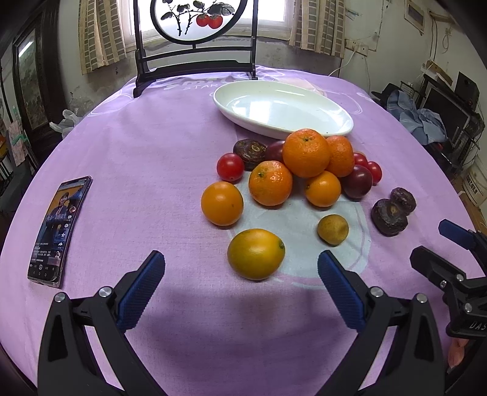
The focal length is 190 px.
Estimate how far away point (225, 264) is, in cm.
14.5
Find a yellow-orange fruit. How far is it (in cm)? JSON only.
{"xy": [255, 253], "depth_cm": 11.6}
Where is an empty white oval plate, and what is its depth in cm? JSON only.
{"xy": [283, 106], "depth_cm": 33.3}
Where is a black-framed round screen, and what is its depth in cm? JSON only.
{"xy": [194, 45], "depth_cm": 38.7}
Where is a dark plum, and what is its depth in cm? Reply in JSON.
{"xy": [357, 181], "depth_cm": 17.4}
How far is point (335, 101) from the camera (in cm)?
39.0
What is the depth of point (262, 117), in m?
0.293
